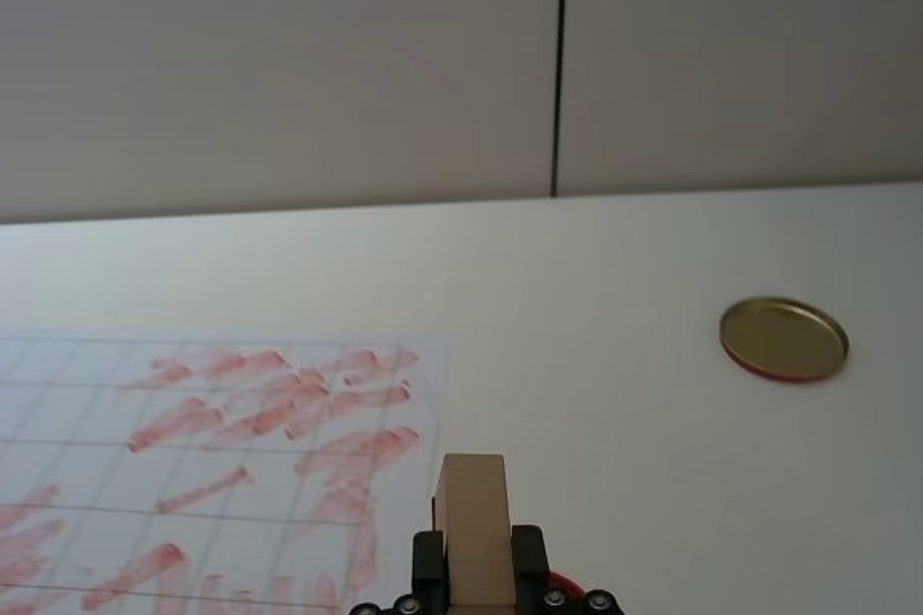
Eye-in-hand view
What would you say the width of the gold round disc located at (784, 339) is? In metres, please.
0.070 m

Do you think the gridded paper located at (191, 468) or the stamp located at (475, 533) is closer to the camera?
The stamp

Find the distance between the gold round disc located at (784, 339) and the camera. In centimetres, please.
36.0 cm

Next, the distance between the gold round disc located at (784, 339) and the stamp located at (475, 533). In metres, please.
0.271 m

